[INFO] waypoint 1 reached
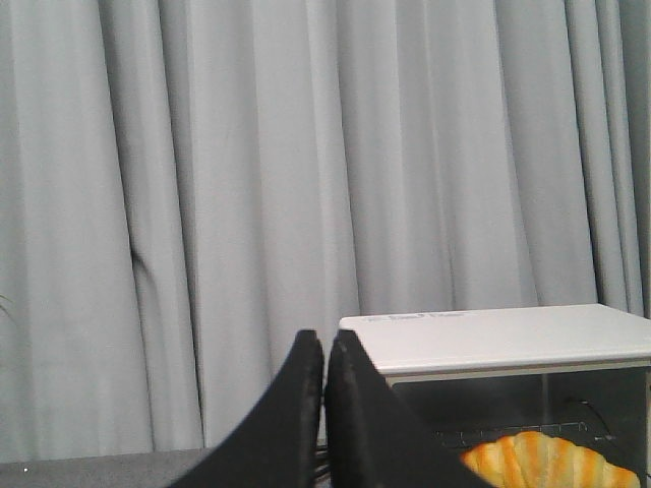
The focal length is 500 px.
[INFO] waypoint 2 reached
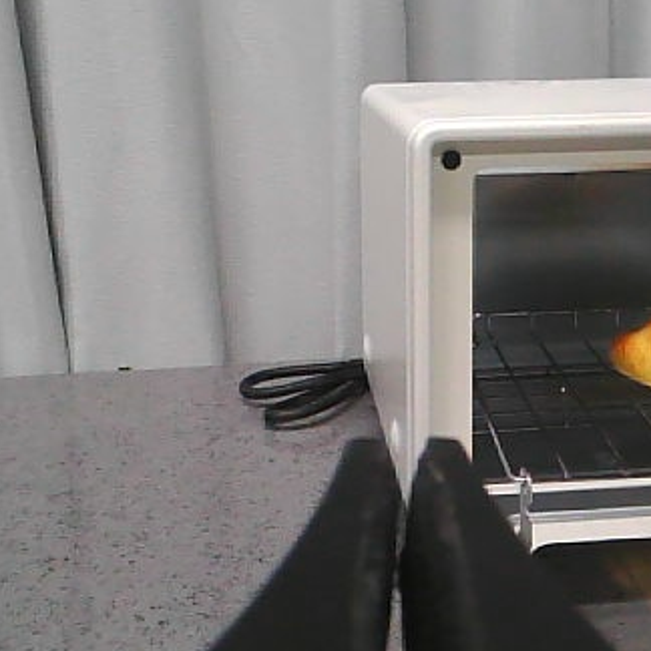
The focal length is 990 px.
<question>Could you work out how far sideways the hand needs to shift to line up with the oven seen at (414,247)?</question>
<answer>0.9 cm right</answer>
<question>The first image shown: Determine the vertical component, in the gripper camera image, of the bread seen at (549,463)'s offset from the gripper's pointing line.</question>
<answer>28.6 cm down</answer>
